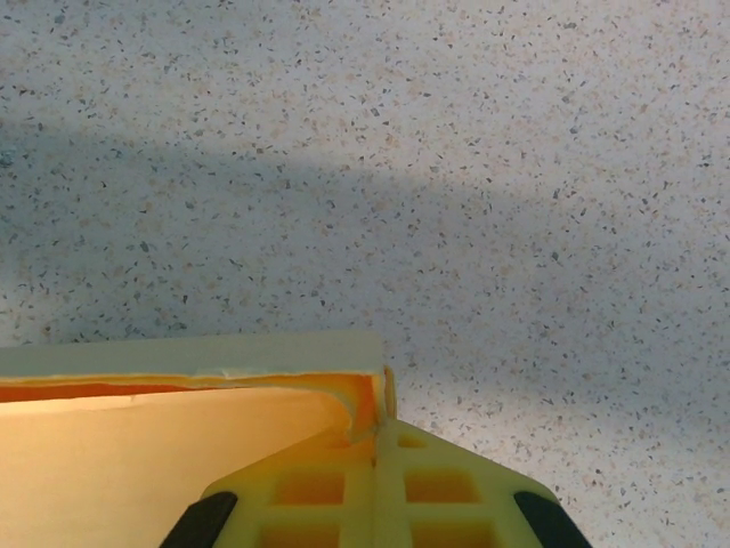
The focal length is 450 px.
Determine whether the surface at 321,303 is positioned at a distance of less than 20 inches from the camera.
Answer: Yes
Camera-to-surface at 256,98 range? Use inches. Use a full sentence.
Answer: The estimated depth of the surface at 256,98 from the camera is 8.4 inches.
The surface at 641,461 — depth? Use inches. Use a full sentence.
Answer: The distance between the camera and the surface at 641,461 comes out to 8.0 inches.
If I'm looking through this camera, how far away is the surface at 406,82? Use inches. Use a full sentence.
Answer: The estimated depth of the surface at 406,82 from the camera is 8.8 inches.
From where this photo was taken, how far away is the surface at 630,330? Use inches. Use a full sentence.
Answer: The distance between the camera and the surface at 630,330 comes out to 8.4 inches.
Depth estimate for the surface at 372,481, please. Use inches. Use a full sentence.
Answer: Along the camera's viewing axis, the surface at 372,481 is 2.6 inches out.
